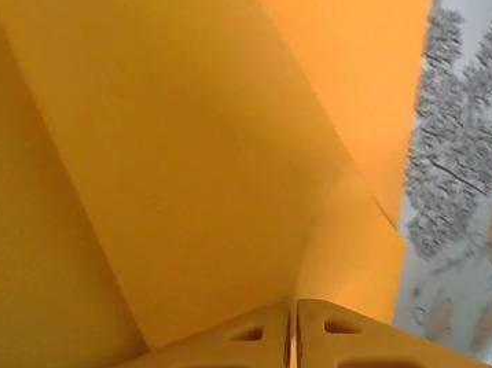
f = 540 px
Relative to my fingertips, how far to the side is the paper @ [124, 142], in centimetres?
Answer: Left 2.1 cm
